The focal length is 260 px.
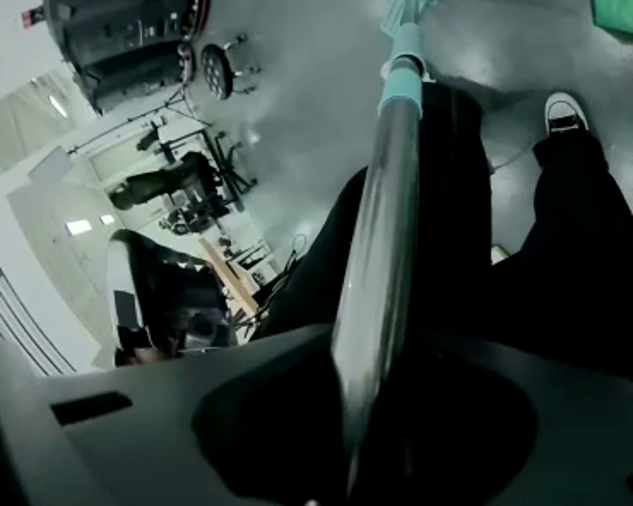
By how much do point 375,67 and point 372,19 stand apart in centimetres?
17.1

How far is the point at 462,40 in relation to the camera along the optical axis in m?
0.48

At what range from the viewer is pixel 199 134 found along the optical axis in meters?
2.85

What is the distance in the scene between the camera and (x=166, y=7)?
1.13m

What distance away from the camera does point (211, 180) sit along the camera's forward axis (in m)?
2.22

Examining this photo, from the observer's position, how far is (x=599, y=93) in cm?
30.0

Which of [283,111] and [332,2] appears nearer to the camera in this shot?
[332,2]

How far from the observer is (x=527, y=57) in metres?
0.38

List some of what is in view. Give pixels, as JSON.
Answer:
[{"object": "silvery handle", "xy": [389, 200]}]

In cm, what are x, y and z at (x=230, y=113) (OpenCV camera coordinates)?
(-76.2, -111.1, 194.5)

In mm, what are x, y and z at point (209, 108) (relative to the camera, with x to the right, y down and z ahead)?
(-1107, -1345, 2258)

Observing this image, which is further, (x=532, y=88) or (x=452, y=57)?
(x=452, y=57)

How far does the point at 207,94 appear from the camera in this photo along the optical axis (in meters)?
2.10

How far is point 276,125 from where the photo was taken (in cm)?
150.9

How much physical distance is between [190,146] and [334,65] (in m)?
2.66

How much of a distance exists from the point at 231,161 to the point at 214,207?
0.46 meters

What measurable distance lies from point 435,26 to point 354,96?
44.1 cm

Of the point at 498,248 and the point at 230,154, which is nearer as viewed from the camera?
the point at 498,248
